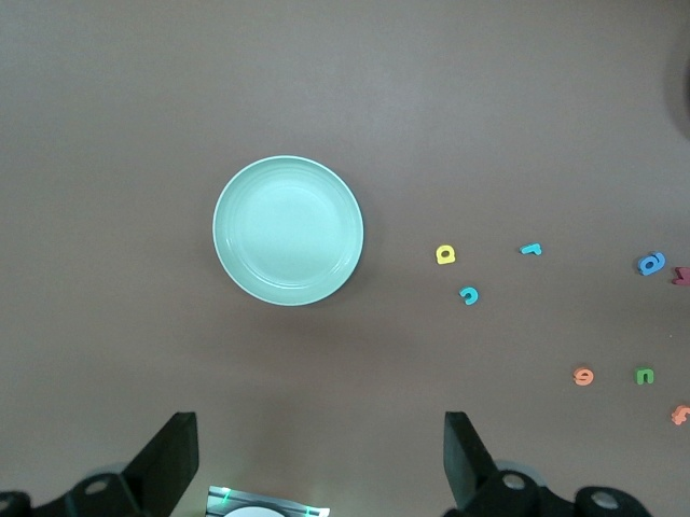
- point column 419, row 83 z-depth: 0.526 m.
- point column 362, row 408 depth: 0.631 m.
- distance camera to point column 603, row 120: 0.530 m.
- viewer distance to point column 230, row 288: 0.593 m.
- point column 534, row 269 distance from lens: 0.577 m.
